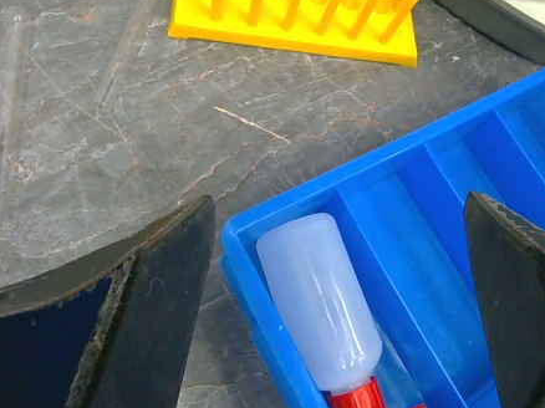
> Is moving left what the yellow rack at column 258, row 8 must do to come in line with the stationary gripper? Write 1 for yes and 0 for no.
0
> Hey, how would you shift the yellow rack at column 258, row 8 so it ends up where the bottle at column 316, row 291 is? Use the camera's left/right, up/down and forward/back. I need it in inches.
2.2 inches right, 8.3 inches down, 4.2 inches back
